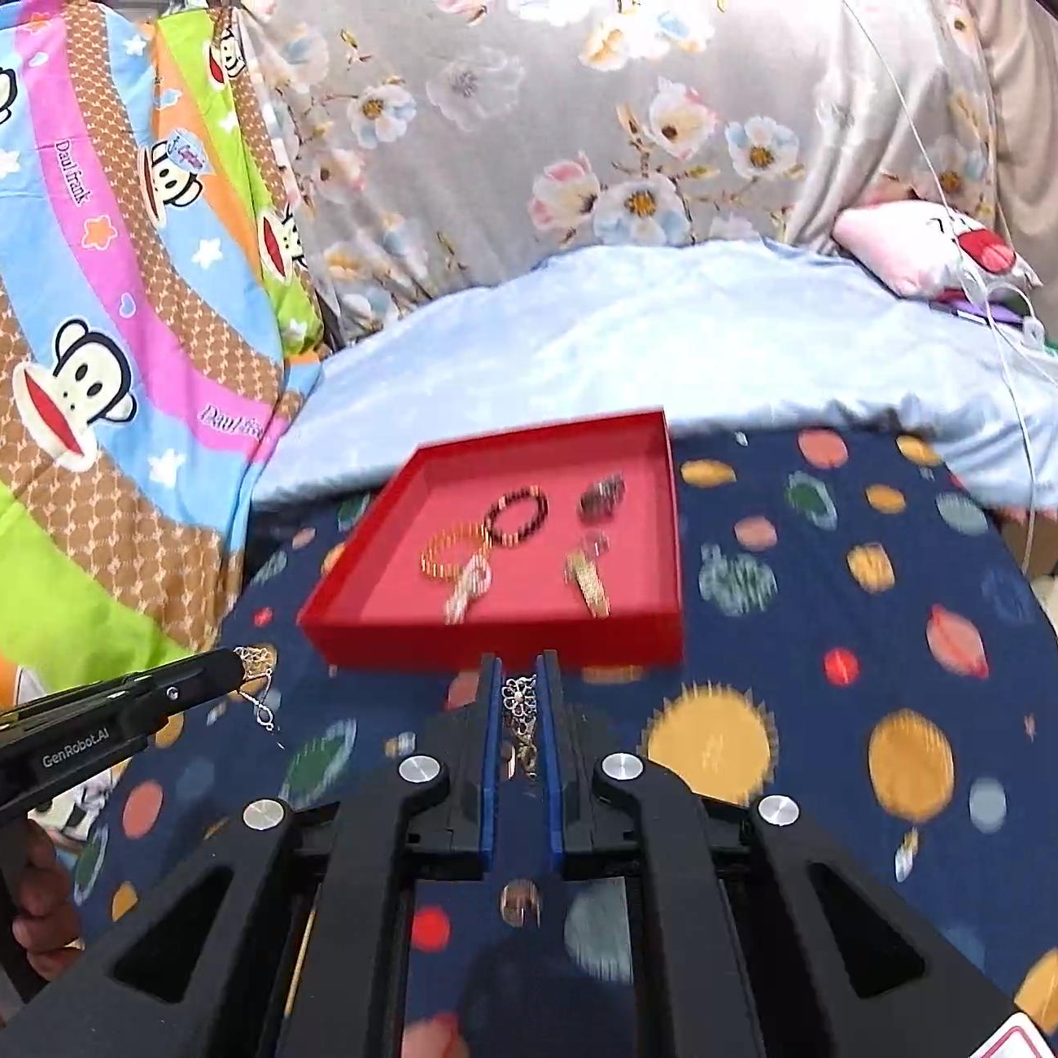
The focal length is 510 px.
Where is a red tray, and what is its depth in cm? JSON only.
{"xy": [459, 479], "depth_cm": 49.8}
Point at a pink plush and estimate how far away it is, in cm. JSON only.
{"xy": [902, 244], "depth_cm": 59.8}
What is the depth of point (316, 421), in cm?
68.4
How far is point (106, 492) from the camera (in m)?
0.452
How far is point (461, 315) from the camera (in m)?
1.017
